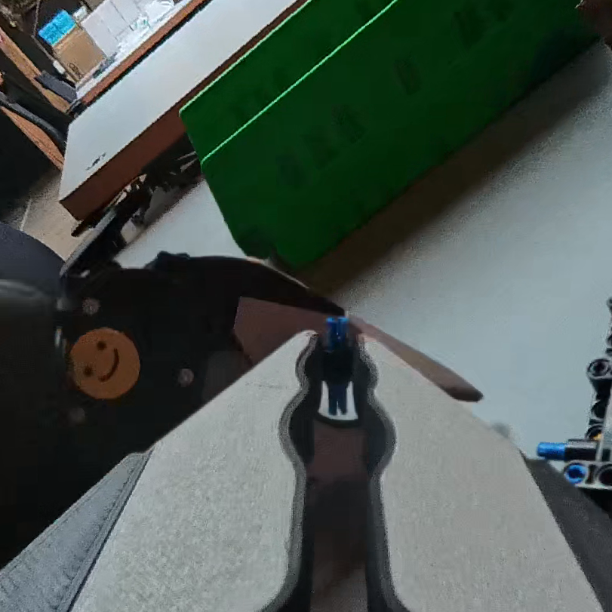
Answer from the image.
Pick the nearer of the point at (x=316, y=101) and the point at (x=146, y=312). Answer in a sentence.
For the point at (x=316, y=101) versus the point at (x=146, y=312), closer to the camera is the point at (x=146, y=312).
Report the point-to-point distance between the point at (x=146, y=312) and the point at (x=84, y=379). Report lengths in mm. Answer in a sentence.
Measured point to point, the point at (x=146, y=312) and the point at (x=84, y=379) are 33 mm apart.
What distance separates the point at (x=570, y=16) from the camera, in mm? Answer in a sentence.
The estimated depth of the point at (x=570, y=16) from the camera is 414 mm.
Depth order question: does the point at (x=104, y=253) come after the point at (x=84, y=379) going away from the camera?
yes
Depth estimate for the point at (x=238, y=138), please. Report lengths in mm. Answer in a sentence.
The point at (x=238, y=138) has a depth from the camera of 387 mm.
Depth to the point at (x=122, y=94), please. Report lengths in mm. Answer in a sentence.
Relative to the camera, the point at (x=122, y=94) sits at a depth of 1401 mm.
